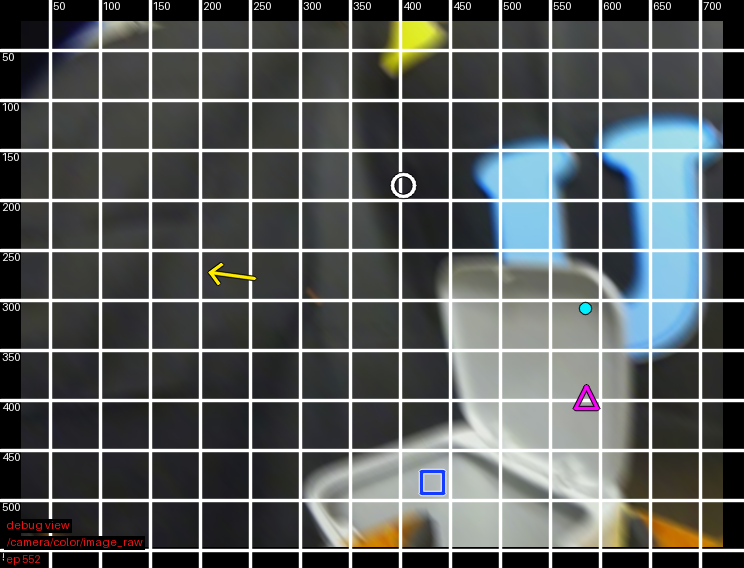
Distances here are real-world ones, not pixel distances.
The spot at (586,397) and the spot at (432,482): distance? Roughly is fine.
21 cm
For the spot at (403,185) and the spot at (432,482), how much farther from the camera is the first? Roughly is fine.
Just about 37 cm.
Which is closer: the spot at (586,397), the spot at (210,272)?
Going with the spot at (586,397).
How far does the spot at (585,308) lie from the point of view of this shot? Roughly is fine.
I'd estimate 23 cm.
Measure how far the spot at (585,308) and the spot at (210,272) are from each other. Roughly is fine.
Approximately 73 cm.
